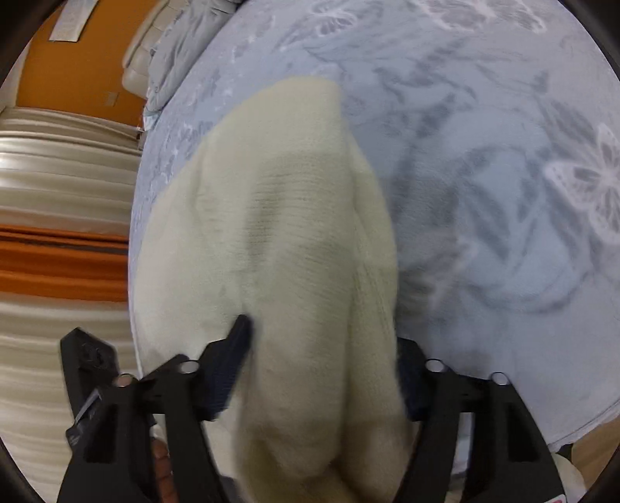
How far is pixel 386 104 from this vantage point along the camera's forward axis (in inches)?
4.78

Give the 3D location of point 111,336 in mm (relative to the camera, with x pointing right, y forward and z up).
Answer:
(-1132, 958, -431)

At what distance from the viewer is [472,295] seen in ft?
0.29

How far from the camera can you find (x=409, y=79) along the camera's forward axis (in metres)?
0.11

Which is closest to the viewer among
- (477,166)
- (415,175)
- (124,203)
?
(477,166)

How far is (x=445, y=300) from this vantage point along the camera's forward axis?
0.312 ft

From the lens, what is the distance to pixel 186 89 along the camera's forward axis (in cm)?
53.6

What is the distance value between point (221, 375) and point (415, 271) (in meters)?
0.09

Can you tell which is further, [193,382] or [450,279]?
[450,279]

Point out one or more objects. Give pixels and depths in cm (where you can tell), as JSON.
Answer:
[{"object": "orange wall", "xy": [78, 69]}, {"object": "bedspread", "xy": [503, 193], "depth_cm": 8.0}]

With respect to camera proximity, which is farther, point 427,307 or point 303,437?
point 427,307

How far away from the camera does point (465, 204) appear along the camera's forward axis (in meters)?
0.09

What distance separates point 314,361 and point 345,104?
159 mm

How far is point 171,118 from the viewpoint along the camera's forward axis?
21.39 inches

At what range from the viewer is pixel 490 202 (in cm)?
8.4

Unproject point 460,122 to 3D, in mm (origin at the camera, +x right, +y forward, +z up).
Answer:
(79, 93, 73)

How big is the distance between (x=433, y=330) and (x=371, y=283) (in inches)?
1.57

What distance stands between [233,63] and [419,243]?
0.45 meters
